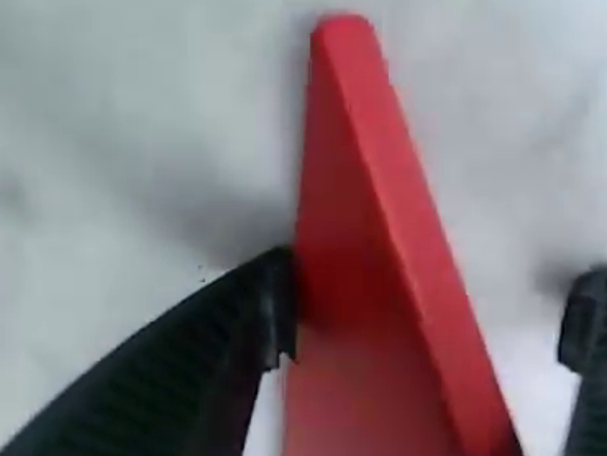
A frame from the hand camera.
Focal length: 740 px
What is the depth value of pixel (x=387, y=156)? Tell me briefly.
Estimated at 9.0 cm.

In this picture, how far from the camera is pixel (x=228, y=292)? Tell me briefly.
11.0 cm.

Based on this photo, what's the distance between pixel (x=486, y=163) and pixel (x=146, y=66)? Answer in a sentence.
They're about 4.8 cm apart.

